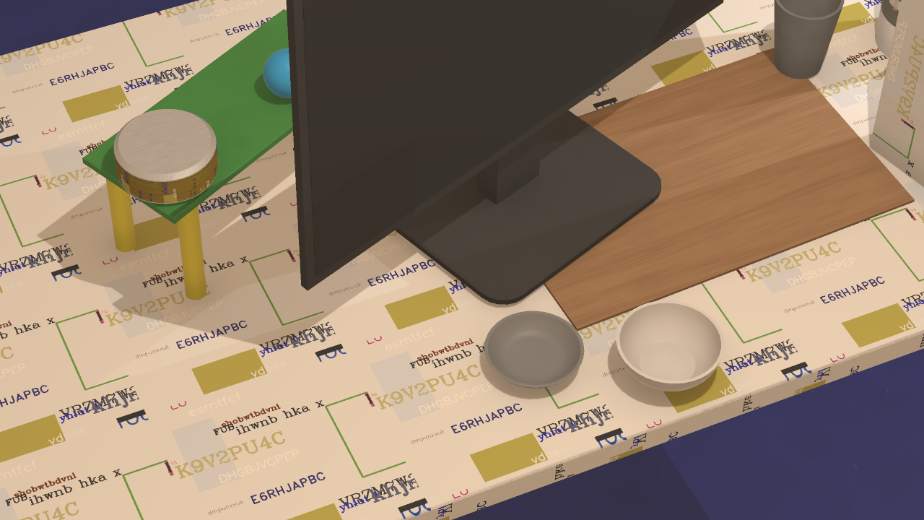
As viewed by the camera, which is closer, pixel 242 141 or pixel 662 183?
pixel 242 141

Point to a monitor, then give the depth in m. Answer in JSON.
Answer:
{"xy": [460, 116], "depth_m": 1.874}

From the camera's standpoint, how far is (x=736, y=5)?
7.318 ft

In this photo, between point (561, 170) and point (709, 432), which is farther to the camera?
point (709, 432)

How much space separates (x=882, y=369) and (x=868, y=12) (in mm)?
720

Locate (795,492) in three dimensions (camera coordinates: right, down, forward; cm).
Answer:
(40.0, 27.8, 269.3)

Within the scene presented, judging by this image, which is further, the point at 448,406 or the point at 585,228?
the point at 585,228

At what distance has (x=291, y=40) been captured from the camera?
165.1 cm

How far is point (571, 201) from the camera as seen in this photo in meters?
2.028

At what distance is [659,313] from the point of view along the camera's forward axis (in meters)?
1.926

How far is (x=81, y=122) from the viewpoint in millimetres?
2103

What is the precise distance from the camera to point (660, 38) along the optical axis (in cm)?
205.3

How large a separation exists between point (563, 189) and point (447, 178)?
0.163m

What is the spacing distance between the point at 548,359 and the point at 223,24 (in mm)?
523

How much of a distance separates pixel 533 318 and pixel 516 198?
0.471ft

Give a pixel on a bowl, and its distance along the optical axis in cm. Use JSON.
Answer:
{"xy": [534, 349], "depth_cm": 192.2}

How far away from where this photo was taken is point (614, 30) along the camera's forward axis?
6.502 ft

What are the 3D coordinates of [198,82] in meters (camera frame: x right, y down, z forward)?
(-0.230, -0.155, 1.965)

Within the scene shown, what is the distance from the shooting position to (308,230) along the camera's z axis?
180.3cm
